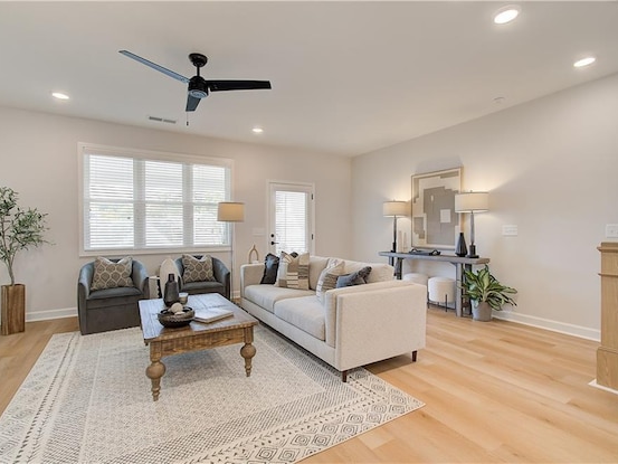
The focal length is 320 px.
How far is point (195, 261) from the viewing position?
471 centimetres

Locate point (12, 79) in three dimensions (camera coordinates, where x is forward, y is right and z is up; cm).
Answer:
(327, -307, 157)

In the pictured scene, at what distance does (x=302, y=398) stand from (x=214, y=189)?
4.03 meters

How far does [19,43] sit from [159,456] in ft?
10.9

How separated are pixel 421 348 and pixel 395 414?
987mm

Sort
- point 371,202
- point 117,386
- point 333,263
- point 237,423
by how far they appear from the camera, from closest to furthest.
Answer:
point 237,423 → point 117,386 → point 333,263 → point 371,202

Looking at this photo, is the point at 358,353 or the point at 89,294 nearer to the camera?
the point at 358,353

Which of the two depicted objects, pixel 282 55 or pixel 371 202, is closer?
pixel 282 55

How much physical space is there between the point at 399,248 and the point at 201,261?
3256 mm

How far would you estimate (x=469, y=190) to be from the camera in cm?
470

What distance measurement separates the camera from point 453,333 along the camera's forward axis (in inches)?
148

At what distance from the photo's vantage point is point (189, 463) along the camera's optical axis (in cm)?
166

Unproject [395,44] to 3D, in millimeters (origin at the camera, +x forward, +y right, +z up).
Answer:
(2702, 715, 1569)

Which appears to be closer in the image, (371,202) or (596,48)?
(596,48)

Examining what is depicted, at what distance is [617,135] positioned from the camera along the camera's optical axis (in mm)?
3344

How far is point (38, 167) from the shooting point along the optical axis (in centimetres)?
419

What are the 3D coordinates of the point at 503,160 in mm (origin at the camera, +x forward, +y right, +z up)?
(4307, 2565, 946)

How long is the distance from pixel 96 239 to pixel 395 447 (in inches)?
181

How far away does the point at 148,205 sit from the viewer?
4919mm

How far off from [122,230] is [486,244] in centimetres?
525

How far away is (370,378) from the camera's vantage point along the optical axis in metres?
2.63

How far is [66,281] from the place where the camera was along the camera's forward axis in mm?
4347

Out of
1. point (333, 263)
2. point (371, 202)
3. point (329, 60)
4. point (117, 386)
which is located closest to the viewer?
point (117, 386)
